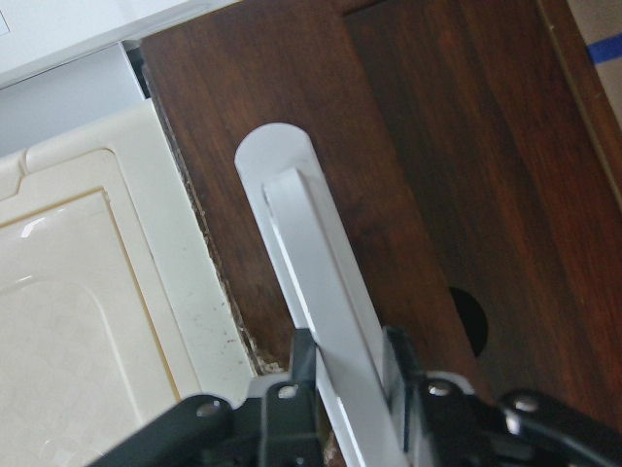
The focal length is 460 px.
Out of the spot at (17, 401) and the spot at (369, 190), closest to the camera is the spot at (369, 190).
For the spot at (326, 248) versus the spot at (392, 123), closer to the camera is the spot at (326, 248).
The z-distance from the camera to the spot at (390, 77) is 8.5 inches.
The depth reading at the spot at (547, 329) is 8.4 inches.
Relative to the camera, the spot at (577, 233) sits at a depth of 8.4 inches.
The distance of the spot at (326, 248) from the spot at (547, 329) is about 5.2 inches.
